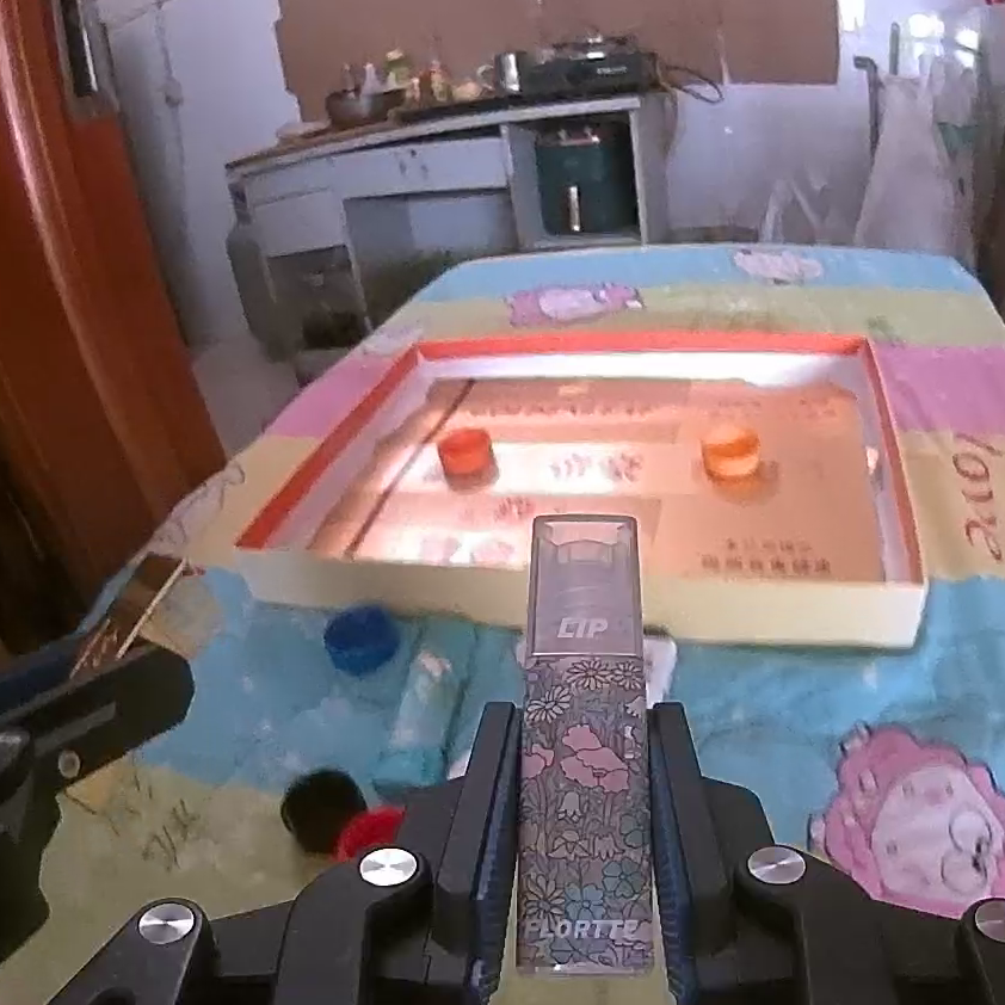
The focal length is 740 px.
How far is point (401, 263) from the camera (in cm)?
209.5
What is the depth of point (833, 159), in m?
1.865
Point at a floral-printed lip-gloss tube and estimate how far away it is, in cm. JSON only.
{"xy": [586, 919], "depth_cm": 9.5}
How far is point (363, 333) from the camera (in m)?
2.091
